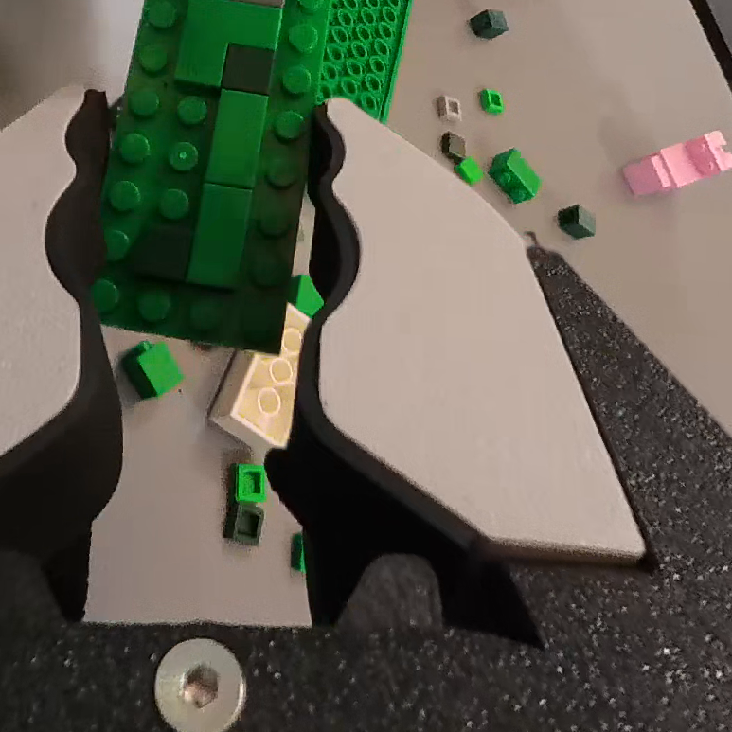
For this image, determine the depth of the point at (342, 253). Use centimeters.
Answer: 9.5 cm
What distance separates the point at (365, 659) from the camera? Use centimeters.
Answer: 5.9 cm
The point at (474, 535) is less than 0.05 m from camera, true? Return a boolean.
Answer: false
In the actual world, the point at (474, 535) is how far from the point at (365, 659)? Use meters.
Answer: 0.016 m
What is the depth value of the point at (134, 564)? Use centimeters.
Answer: 16.8 cm
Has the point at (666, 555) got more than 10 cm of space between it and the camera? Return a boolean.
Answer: false
